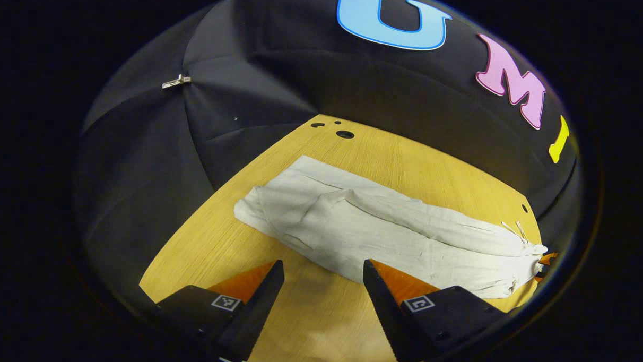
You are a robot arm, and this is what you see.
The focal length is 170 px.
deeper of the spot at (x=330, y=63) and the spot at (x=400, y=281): spot at (x=330, y=63)
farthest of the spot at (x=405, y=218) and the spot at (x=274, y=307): spot at (x=405, y=218)
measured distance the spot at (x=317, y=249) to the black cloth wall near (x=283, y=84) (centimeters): 63
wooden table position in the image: (x=410, y=163)
